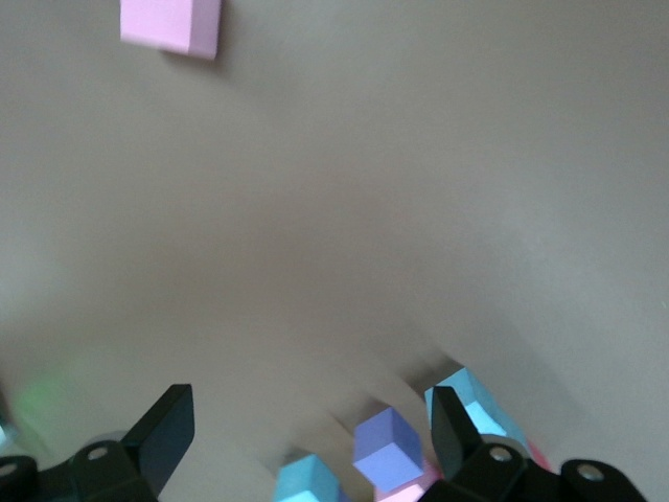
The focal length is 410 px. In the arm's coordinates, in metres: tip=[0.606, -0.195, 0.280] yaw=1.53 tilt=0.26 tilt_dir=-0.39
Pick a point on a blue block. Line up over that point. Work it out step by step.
Blue block: at (389, 454)
Where the gripper would land: (352, 225)
Offset right in the picture: about 0.045 m
Offset up in the picture: about -0.259 m
Picture right, in the arm's axes = (cos(yaw), sin(yaw)) = (cos(1.53), sin(1.53)) = (0.041, 0.999)
Picture up, in the arm's axes = (-sin(yaw), cos(yaw)) = (-0.999, 0.041)
Move = offset right * picture right + offset up * picture up = 0.045 * (0.041, 0.999) + (-0.259) * (-0.999, 0.041) = (0.261, 0.034) m
Goal = tip + move = (0.606, -0.195) + (0.261, 0.034) = (0.867, -0.161) m
Distance to move = sqrt(0.261^2 + 0.034^2) = 0.263 m
Lined up before the move (within 0.02 m)? 0.263 >= 0.02, so no
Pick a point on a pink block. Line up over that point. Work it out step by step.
Pink block: at (182, 26)
Where the gripper would land: (352, 225)
Offset right in the picture: about -0.133 m
Offset up in the picture: about 0.184 m
Picture right, in the arm's axes = (cos(yaw), sin(yaw)) = (cos(1.53), sin(1.53)) = (0.041, 0.999)
Picture up, in the arm's axes = (-sin(yaw), cos(yaw)) = (-0.999, 0.041)
Move = offset right * picture right + offset up * picture up = -0.133 * (0.041, 0.999) + 0.184 * (-0.999, 0.041) = (-0.189, -0.125) m
Goal = tip + move = (0.606, -0.195) + (-0.189, -0.125) = (0.417, -0.320) m
Distance to move = sqrt((-0.189)^2 + (-0.125)^2) = 0.227 m
Lined up before the move (within 0.02 m)? 0.227 >= 0.02, so no
